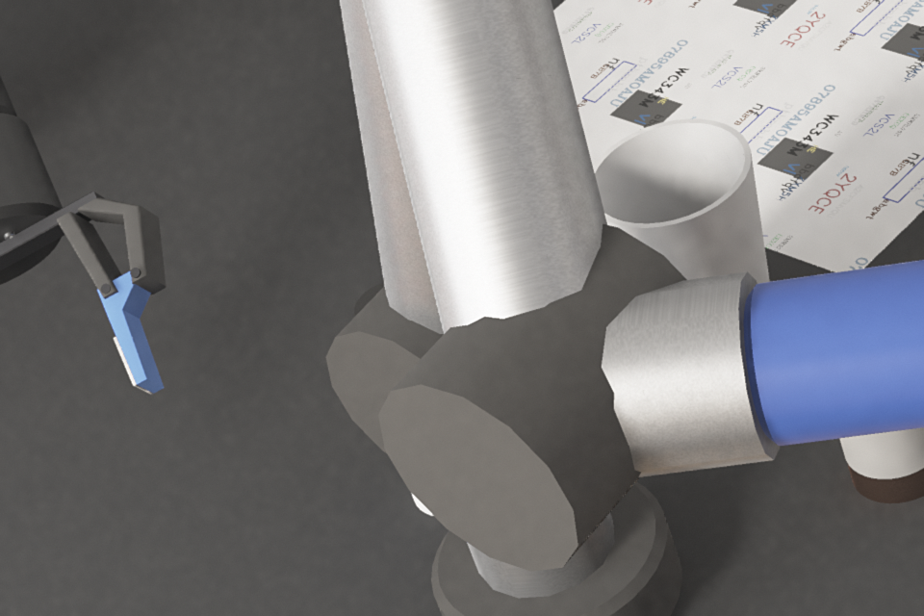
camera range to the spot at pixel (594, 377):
1.06 metres
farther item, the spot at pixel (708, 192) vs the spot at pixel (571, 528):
The spot at pixel (708, 192)
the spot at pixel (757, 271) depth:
1.50 metres
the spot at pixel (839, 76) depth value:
1.68 metres
